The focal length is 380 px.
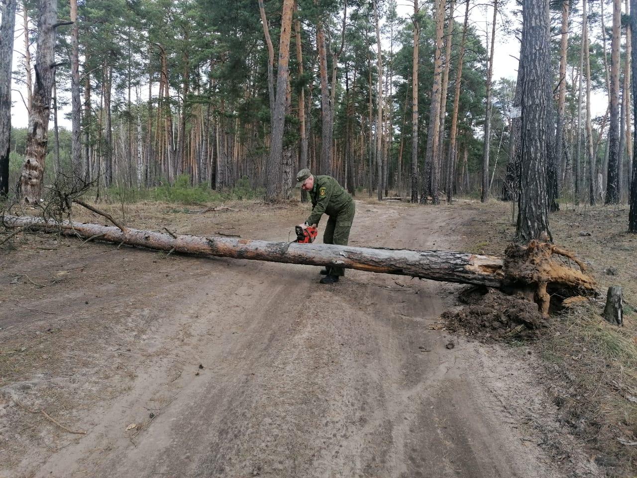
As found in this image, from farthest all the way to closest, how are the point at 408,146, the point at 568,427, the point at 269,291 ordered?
the point at 408,146
the point at 269,291
the point at 568,427

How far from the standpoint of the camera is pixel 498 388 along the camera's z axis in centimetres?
352

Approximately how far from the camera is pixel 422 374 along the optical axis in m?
3.81

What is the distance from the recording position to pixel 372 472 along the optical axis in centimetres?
255

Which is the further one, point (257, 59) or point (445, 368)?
point (257, 59)

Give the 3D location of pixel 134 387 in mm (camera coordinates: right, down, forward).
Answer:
(-1680, 1349, 3445)

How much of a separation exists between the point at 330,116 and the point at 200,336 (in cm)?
1742

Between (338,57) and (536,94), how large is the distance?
58.5ft

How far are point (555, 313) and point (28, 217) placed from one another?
10004 millimetres

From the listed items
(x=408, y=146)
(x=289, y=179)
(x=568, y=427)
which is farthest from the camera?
(x=408, y=146)

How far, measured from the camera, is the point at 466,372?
3.81 metres

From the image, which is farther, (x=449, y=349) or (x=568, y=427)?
(x=449, y=349)

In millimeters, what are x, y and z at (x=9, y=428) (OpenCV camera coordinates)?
(-2206, 1353, 2701)

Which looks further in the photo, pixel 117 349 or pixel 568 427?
pixel 117 349

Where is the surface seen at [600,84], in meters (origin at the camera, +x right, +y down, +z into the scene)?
(24.65, -13.44, 33.00)

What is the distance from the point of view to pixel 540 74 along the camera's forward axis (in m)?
6.57

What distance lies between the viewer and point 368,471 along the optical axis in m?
2.56

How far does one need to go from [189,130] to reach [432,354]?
52.8 meters

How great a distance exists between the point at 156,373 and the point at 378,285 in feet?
12.9

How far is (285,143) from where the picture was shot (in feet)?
59.9

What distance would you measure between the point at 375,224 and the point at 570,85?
100.0 feet

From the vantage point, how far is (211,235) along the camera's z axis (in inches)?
357

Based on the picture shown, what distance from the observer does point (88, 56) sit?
24.9 metres
